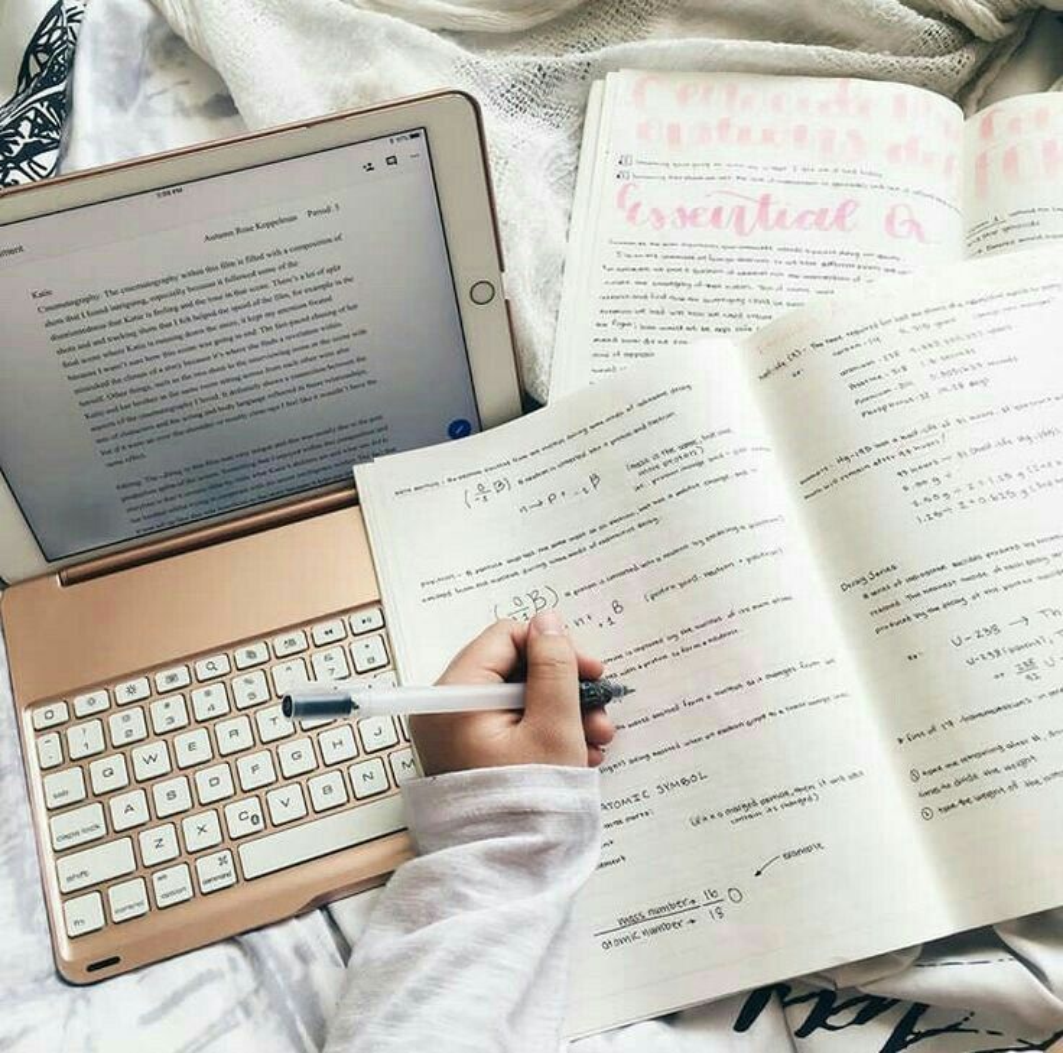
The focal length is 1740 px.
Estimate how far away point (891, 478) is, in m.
0.705
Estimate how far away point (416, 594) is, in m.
0.736
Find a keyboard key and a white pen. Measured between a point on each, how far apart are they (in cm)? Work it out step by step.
Keyboard key: pixel (321, 837), depth ~ 69.2 cm
White pen: pixel (422, 698), depth ~ 64.7 cm
Difference in the image plane ~ 7.4 cm
Depth difference = 69.2 - 64.7 = 4.5 cm
Straight-line distance = sqrt(difference in the image plane**2 + depth difference**2) = sqrt(7.4**2 + 4.5**2) = 8.7 cm
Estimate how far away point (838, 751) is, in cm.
67.0
